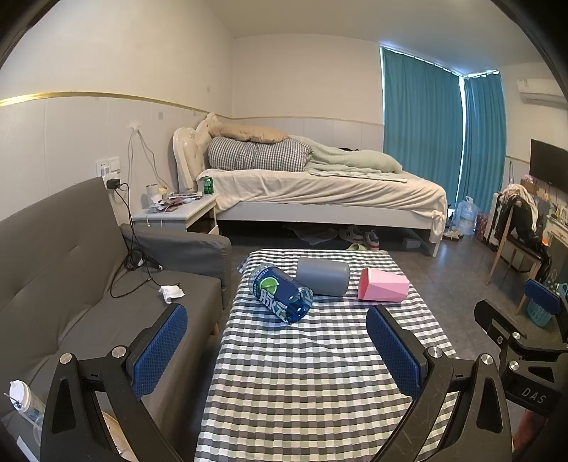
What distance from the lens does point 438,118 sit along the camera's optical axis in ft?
7.315

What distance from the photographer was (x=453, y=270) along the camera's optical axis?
52.67 inches

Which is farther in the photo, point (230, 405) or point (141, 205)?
point (141, 205)

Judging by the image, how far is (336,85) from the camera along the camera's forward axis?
2287mm

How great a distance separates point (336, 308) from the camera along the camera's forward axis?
39.2cm

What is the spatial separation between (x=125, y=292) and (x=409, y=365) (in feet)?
3.022

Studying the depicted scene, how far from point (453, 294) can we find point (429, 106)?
2855 mm

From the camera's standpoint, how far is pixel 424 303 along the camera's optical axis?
376mm

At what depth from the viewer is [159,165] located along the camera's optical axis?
1271mm

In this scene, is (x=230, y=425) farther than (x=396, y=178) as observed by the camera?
No

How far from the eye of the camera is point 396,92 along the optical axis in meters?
2.207

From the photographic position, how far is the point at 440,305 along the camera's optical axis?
1020 millimetres

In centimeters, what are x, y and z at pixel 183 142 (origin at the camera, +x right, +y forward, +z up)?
(-68.0, 137.9, 73.8)

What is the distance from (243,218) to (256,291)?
1.225 m

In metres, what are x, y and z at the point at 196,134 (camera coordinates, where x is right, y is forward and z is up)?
(-0.672, 1.586, 0.918)

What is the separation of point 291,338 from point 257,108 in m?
2.930

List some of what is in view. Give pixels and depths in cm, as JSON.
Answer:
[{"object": "checkered table", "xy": [301, 373], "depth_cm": 26.7}, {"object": "pink faceted cup", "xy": [382, 285], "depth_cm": 37.1}, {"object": "bed", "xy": [319, 192], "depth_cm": 145.9}, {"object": "nightstand", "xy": [177, 213], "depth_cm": 105.6}, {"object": "grey cup", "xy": [323, 276], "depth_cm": 40.1}, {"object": "blue plastic bottle", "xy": [280, 293], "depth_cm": 34.7}]

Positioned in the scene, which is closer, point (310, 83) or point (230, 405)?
point (230, 405)
